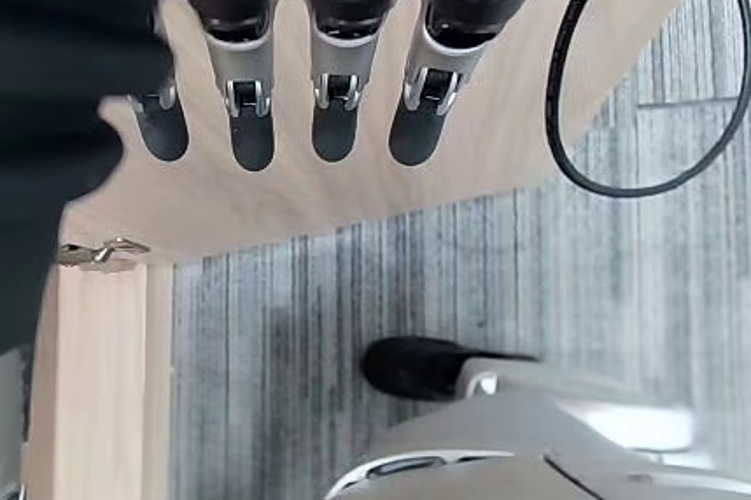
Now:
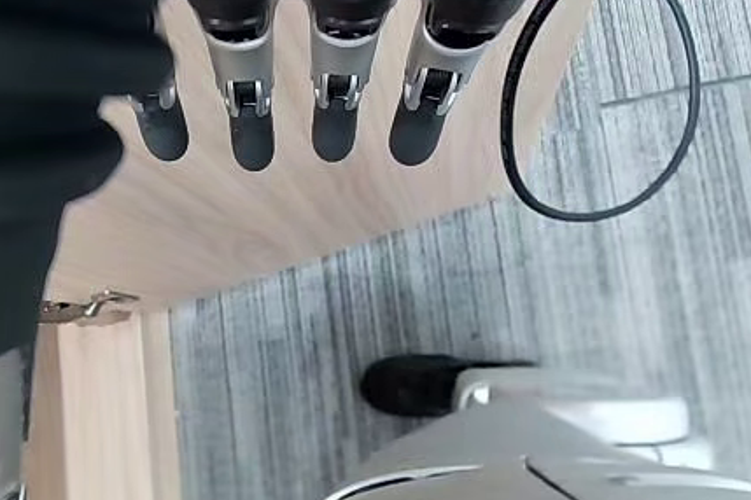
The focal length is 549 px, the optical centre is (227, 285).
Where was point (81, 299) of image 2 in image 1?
[92, 244]
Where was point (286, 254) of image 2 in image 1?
[302, 220]
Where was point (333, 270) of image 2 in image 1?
[346, 242]
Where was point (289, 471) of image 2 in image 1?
[279, 437]
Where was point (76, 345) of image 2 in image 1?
[77, 288]
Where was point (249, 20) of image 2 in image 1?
on the gripper
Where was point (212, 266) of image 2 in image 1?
[229, 226]
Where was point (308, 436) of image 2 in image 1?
[302, 405]
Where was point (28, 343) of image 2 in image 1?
on the gripper
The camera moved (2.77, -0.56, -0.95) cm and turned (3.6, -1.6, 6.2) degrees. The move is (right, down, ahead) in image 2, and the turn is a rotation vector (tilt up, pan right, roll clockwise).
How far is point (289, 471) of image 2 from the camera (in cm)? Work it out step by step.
Match in image 1: (279, 437)
Lens distortion: small
Corrected for the turn = (279, 437) rotated by (-3.6, 1.6, -6.2) degrees = (314, 468)
Parallax in x = 314 - 289 = 25 px
Pixels from centre = 314 - 227 = 87 px
Depth = (focal length * move right - pixels from centre * move ahead) / parallax = (549 * 2.77 - 87 * (-0.95)) / 25 = (1520.73 - (-82.65)) / 25 = 1603.38 / 25 = 64.1 cm
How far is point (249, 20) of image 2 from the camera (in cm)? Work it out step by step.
Match in image 1: it moves with the camera, so can't triangulate
Depth by eye ≈ 11.7 cm
